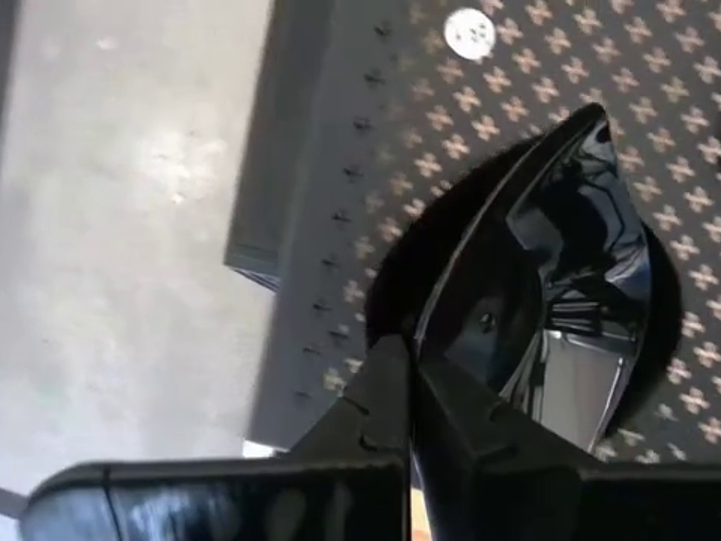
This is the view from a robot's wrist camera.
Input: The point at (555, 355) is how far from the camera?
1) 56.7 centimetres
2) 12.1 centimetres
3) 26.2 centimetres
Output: 2) 12.1 centimetres
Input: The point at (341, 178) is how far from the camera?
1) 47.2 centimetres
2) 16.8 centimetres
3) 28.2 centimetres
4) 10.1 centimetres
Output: 2) 16.8 centimetres
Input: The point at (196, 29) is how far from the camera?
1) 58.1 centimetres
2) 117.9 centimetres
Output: 2) 117.9 centimetres
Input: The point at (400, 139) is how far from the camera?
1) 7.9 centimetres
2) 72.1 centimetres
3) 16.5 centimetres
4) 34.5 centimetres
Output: 3) 16.5 centimetres
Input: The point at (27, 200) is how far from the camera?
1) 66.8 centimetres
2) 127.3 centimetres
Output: 2) 127.3 centimetres
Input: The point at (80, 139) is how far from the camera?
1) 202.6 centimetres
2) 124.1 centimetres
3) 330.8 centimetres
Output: 2) 124.1 centimetres
